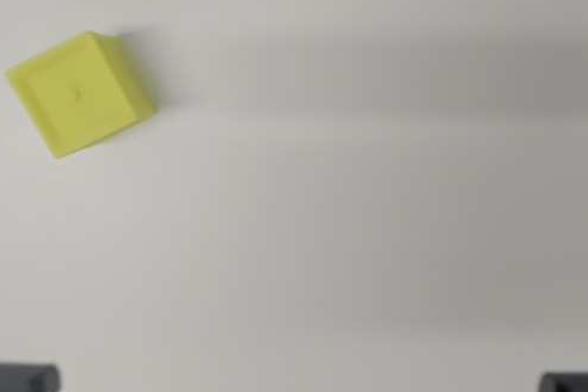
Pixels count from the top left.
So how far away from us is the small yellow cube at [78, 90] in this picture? Looks like 0.345m.
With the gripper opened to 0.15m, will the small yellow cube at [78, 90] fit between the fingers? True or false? True.
